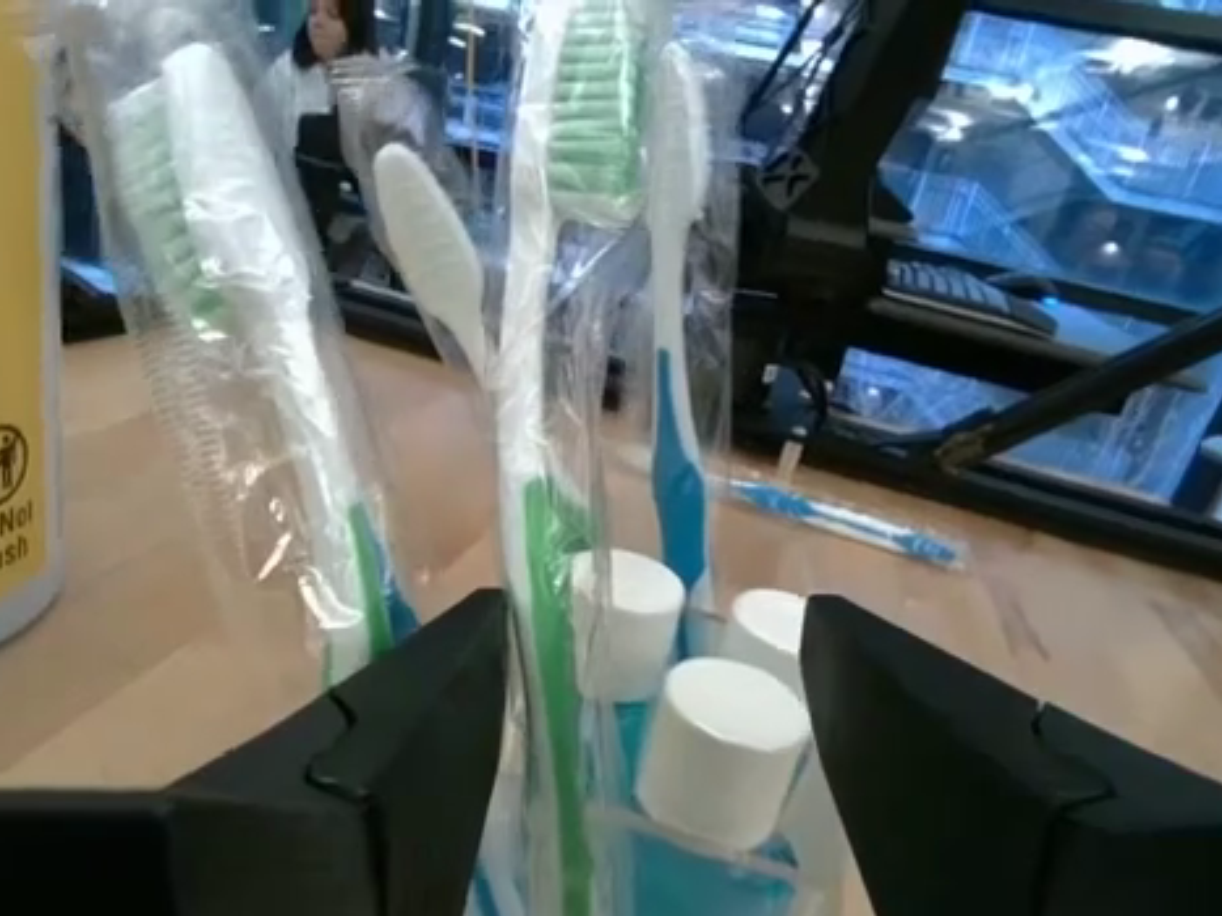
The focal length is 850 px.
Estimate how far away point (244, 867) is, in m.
0.04
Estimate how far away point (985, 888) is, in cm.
6.7
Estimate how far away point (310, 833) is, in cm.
4.8
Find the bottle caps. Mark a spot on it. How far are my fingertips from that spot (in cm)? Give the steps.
Where the fingertips would meet: at (654, 627), depth ~ 11.0 cm
Bottle caps: at (720, 734), depth ~ 12.3 cm
Ahead = object depth - fingertip depth = 12.3 - 11.0 = 1.3 cm
Right of the fingertips ~ 1.1 cm
Down from the fingertips ~ 1.8 cm
Straight-line distance = sqrt(ahead**2 + right**2 + down**2) = sqrt(1.3**2 + 1.1**2 + 1.8**2) = 2.5 cm
